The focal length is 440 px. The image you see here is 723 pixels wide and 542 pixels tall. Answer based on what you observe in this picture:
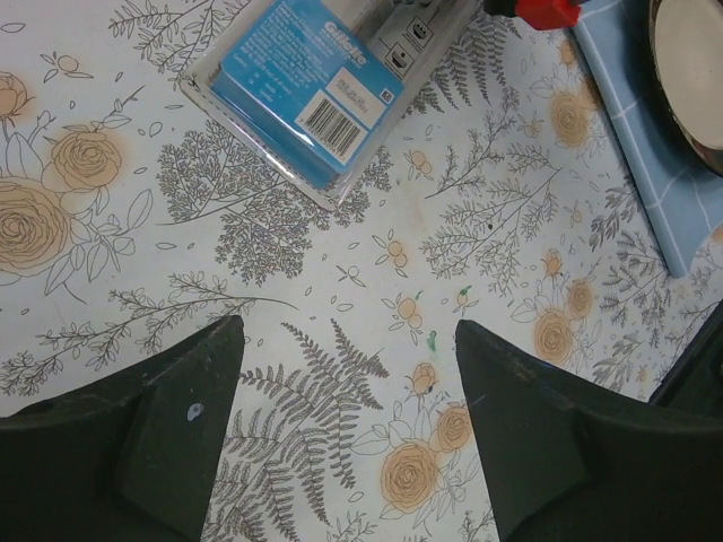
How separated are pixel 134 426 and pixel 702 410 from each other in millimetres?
492

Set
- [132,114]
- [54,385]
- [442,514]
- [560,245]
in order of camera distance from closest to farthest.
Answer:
[54,385]
[132,114]
[442,514]
[560,245]

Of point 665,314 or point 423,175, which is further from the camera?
point 665,314

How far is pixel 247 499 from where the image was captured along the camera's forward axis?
22.0cm

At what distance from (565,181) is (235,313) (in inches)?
10.53

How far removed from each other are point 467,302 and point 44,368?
231 millimetres

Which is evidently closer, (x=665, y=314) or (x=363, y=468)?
(x=363, y=468)

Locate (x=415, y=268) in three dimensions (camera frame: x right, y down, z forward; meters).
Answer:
(0.038, -0.004, 0.273)

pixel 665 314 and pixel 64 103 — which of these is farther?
pixel 665 314

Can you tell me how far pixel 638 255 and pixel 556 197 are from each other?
0.108 m

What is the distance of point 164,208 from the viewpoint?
0.212 metres

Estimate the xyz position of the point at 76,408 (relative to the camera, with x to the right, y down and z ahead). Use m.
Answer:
(-0.046, 0.022, 0.073)

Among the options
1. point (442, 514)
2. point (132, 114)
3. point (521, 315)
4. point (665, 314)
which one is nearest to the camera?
point (132, 114)

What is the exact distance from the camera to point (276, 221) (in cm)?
23.6

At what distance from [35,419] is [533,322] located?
0.305 meters

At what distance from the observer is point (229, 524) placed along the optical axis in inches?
8.47

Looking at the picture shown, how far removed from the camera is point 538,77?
1.096 ft

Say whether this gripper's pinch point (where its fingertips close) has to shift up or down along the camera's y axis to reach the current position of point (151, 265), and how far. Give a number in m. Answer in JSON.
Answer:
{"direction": "up", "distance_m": 0.022}

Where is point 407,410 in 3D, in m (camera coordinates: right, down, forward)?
(0.032, 0.080, 0.263)

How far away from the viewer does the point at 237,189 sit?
0.228 m

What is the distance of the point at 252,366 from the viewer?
22.5 centimetres

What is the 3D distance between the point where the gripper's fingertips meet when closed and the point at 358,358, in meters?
0.107

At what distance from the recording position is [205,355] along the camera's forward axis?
0.114m

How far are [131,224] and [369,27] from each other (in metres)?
0.183

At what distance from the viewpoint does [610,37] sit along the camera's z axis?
363 mm

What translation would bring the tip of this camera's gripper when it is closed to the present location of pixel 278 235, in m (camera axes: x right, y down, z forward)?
(-0.038, -0.039, 0.086)

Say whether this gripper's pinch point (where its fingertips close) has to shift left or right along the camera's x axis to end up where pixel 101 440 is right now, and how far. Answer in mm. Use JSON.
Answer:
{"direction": "left", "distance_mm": 37}
